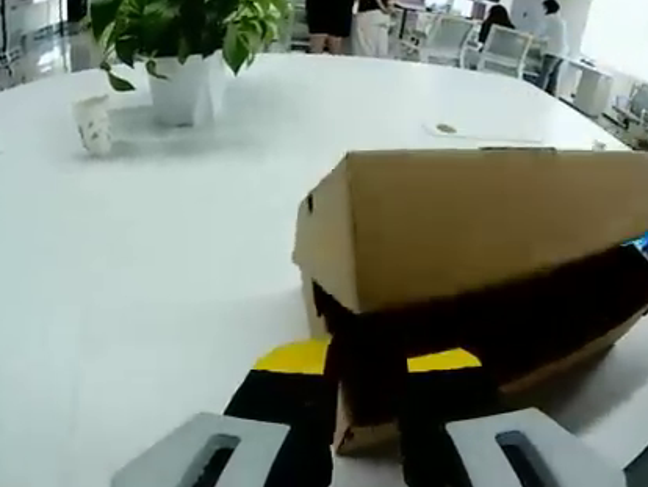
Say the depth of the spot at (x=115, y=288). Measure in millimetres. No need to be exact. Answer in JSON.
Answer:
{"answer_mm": 272}
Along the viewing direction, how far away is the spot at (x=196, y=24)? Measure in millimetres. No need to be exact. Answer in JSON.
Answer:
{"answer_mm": 367}
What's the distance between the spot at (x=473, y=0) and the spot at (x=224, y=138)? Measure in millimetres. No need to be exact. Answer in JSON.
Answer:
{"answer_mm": 4041}
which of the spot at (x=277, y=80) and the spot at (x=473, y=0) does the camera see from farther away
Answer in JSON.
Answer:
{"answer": "spot at (x=473, y=0)"}
